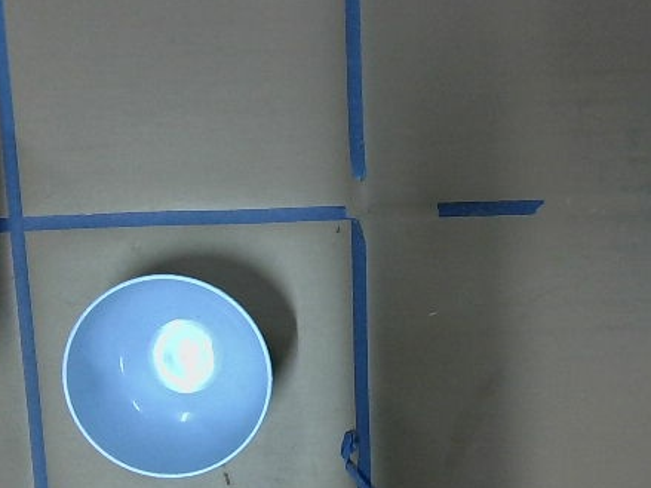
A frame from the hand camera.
To fit around the bowl at x=165, y=364, the fingers should spread 14 centimeters.
